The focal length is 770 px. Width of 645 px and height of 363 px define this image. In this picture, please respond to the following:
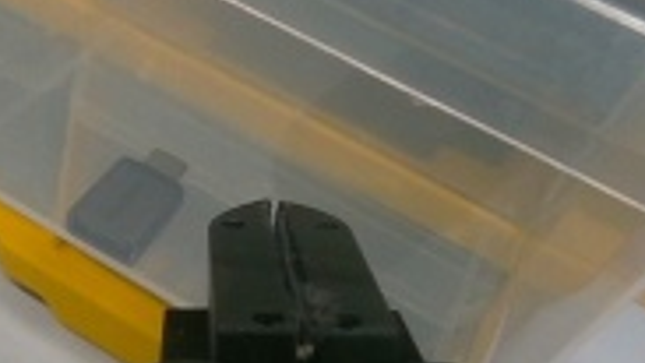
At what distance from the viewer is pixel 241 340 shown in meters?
0.08

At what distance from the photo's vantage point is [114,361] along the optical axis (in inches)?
9.89

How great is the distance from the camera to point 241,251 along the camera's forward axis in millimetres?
99

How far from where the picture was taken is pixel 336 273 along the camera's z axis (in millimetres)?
94

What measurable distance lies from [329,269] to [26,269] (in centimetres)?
18.0

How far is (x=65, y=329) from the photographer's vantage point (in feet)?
0.83

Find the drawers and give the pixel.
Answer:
[368,37]

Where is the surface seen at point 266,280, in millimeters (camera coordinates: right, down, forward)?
(-7, 12, 91)

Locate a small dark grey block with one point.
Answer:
(125, 202)

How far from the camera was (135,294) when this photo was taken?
0.799 ft

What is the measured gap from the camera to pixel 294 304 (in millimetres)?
86

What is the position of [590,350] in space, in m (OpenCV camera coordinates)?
(0.110, 0.071, 0.337)

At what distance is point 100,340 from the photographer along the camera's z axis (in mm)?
248
